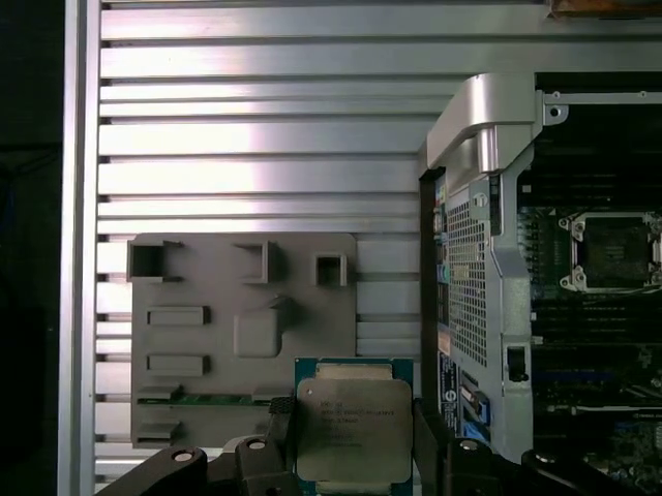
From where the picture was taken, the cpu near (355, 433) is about 0.150 meters away.
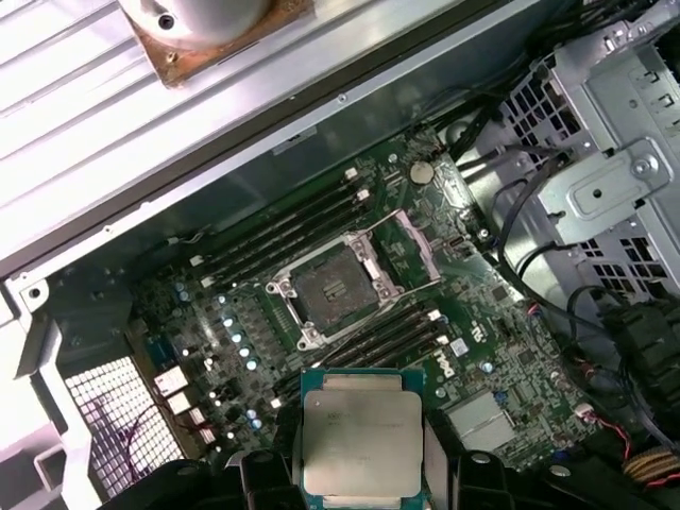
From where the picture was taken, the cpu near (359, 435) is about 0.150 meters away.
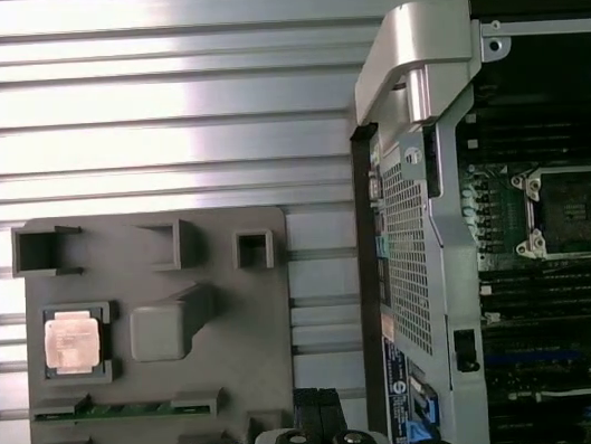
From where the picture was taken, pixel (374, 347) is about 0.357 meters away.
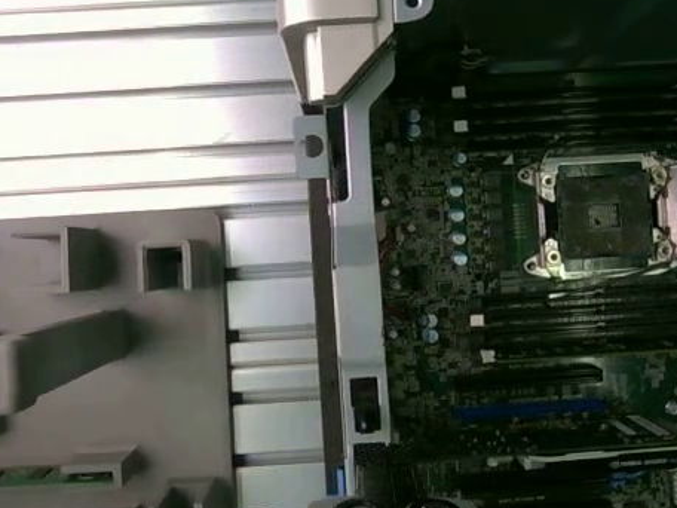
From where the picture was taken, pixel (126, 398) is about 0.376 meters away.
